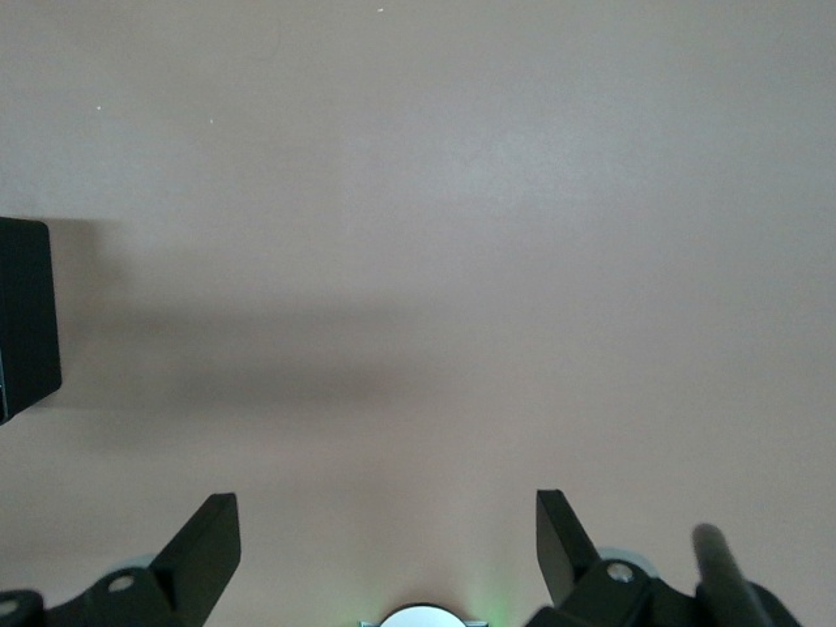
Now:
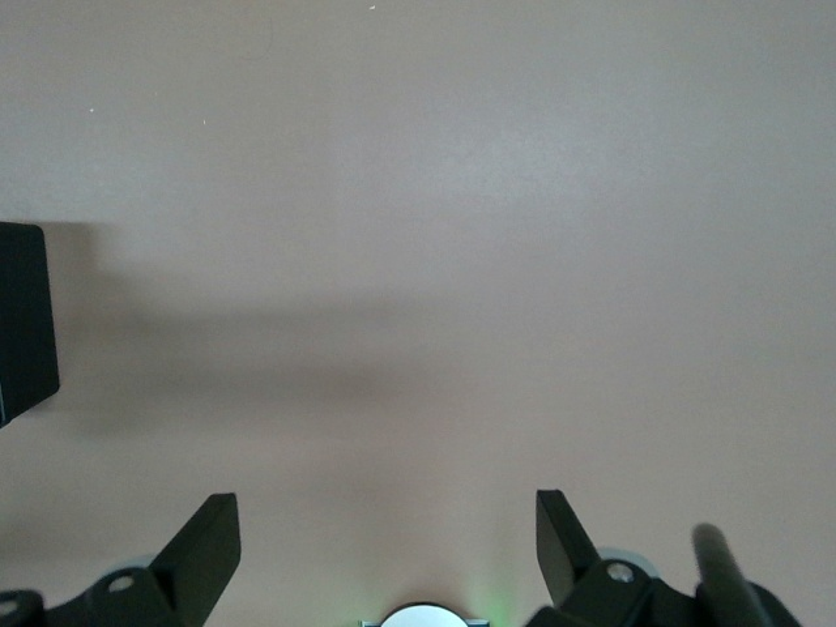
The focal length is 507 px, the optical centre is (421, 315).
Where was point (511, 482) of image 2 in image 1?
[512, 483]
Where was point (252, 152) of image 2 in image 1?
[258, 151]
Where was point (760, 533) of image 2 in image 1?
[759, 536]
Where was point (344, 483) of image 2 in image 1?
[345, 484]
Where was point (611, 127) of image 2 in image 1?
[615, 131]
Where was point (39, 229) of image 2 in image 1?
[44, 225]
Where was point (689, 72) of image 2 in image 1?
[692, 78]
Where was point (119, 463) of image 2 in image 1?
[120, 461]
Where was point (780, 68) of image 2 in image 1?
[782, 76]
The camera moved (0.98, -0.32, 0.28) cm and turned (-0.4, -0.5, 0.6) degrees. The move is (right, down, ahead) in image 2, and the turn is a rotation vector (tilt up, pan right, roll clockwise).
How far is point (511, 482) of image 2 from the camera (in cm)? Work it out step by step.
Match in image 1: (512, 483)
Lens distortion: small
Corrected for the turn = (512, 483) rotated by (0.4, 0.5, -0.6) degrees = (518, 478)
Disparity in x = 518 − 511 = 7 px, too small to triangulate
Depth by eye ≈ 69.0 cm
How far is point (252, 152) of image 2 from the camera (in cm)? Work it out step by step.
Match in image 1: (258, 151)
Lens distortion: small
Corrected for the turn = (258, 151) rotated by (0.4, 0.5, -0.6) degrees = (261, 149)
Disparity in x = 261 − 252 = 9 px, too small to triangulate
Depth by eye ≈ 61.3 cm
